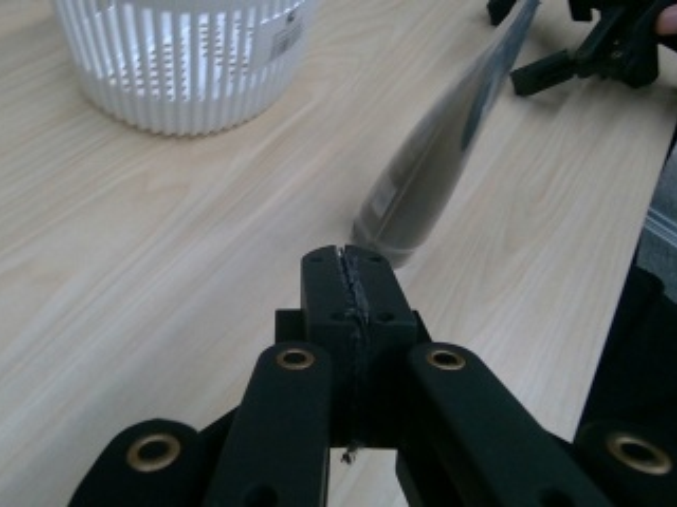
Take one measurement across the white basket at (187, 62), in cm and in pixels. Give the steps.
Actual span ~ 11.9 cm
Edge pixels: (77, 67), (293, 67)
Span in pixels = 293 - 77 = 216 px
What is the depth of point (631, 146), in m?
0.356
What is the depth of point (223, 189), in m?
0.259
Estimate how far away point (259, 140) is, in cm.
28.3
